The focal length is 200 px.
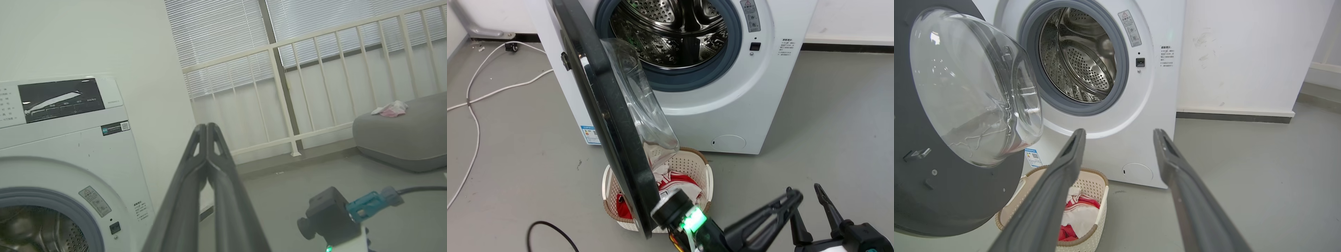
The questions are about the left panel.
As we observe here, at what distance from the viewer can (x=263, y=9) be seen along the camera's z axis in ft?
5.75

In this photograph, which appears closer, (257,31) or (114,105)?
(114,105)

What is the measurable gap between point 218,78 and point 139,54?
898 mm

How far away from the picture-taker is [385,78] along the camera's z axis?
179.9 centimetres

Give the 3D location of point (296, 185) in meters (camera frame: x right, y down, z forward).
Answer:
(0.531, 0.436, 1.527)

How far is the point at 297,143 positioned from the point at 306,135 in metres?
0.11

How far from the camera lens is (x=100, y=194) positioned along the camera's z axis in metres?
0.46

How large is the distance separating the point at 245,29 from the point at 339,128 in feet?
4.04

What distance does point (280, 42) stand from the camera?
1.78 metres

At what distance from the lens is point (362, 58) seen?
5.856 feet

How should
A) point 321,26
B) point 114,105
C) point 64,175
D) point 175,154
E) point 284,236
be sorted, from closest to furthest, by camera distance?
point 64,175 < point 114,105 < point 284,236 < point 175,154 < point 321,26

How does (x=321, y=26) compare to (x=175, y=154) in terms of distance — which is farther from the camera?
(x=321, y=26)

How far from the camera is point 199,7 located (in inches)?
70.16

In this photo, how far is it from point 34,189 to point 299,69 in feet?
6.32

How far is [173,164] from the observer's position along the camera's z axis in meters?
1.24

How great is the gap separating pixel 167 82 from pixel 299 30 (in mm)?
1293

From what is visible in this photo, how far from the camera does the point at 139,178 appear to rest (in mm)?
509

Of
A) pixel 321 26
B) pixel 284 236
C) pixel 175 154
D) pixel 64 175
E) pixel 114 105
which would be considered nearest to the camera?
pixel 64 175

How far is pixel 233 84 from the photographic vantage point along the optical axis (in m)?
1.91

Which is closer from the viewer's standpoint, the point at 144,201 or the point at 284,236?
the point at 144,201

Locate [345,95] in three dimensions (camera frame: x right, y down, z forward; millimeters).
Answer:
(1099, -273, 1864)

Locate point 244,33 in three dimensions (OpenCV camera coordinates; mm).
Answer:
(184, -836, 1801)

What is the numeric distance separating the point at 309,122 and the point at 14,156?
6.537ft
